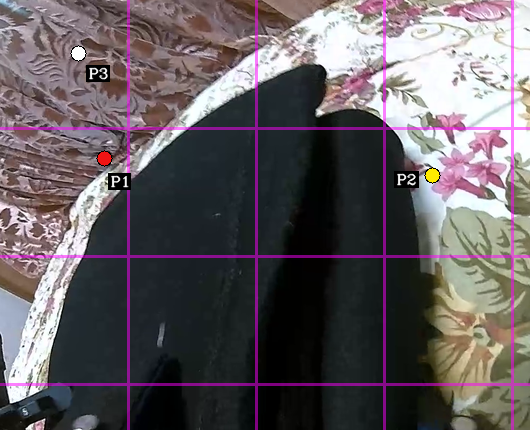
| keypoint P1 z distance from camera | 69 cm |
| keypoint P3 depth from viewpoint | 46 cm |
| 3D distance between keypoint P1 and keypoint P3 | 28 cm |
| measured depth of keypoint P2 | 14 cm |
